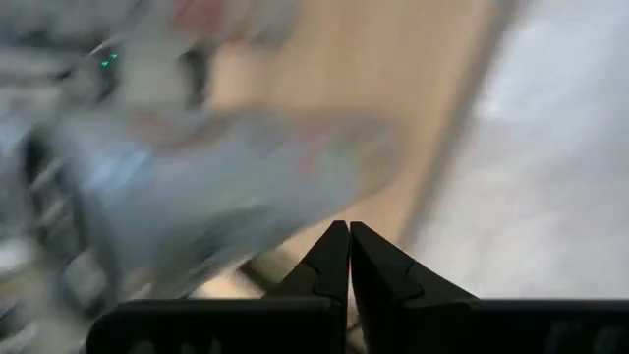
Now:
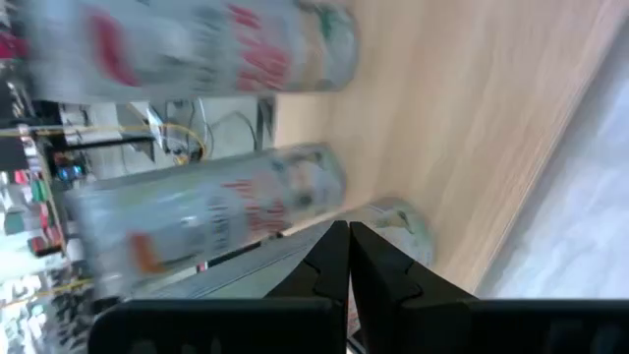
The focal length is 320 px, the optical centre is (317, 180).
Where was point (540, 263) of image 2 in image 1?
[457, 201]
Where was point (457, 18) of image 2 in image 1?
out of view
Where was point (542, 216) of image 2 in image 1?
[458, 159]
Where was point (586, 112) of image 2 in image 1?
[490, 65]
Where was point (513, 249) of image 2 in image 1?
[436, 192]
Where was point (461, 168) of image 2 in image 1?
[392, 108]
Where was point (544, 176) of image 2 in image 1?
[460, 123]
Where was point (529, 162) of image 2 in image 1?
[447, 96]
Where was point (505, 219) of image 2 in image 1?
[429, 150]
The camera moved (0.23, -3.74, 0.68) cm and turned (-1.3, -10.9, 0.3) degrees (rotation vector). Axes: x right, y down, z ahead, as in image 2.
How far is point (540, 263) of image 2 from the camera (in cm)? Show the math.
Match in image 1: (457, 201)
Lens distortion: small
Without the rotation = (457, 201) rotated by (1.3, 10.9, -0.3) degrees = (537, 195)
Shift in y = 195 - 263 = -68 px
Pixels from centre = 195 - 180 = 15 px
Depth = (focal length × move down - pixels from centre × move ahead) / shift = (320 × (-3.74) - 15 × 0.68) / (-68) = (-1196.8 - 10.2) / (-68) = -1207 / (-68) = 17.8 cm
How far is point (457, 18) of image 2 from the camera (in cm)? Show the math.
Match in image 1: out of view, so can't triangulate
Estimated depth ≈ 14.2 cm
